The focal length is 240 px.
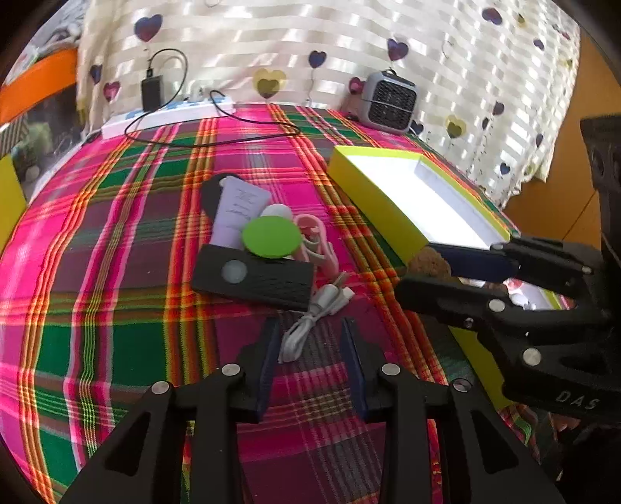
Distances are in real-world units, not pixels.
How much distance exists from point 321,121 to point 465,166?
529mm

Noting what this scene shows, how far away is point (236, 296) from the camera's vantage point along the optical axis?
11.6cm

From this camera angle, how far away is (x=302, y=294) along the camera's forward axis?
12.1cm

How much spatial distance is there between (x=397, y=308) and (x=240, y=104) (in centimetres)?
49.3

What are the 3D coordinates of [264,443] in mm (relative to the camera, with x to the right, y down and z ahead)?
(-22, 84, 87)

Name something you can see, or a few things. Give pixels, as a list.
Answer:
- coiled white cable [311, 322]

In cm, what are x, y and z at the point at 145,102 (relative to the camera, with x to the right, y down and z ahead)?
(-29.0, -28.4, 27.1)

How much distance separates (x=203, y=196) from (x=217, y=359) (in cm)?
11.7

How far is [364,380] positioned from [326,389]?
0.05 m

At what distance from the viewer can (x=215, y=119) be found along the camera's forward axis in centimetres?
33.2

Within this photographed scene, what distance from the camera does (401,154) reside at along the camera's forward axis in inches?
10.63

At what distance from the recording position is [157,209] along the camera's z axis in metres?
0.17

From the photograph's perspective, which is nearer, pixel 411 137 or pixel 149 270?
pixel 149 270

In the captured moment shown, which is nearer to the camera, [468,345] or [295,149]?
[468,345]

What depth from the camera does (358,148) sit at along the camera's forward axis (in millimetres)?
238

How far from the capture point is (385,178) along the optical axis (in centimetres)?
26.9

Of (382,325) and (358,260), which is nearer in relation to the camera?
(382,325)

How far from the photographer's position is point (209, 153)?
0.796 ft
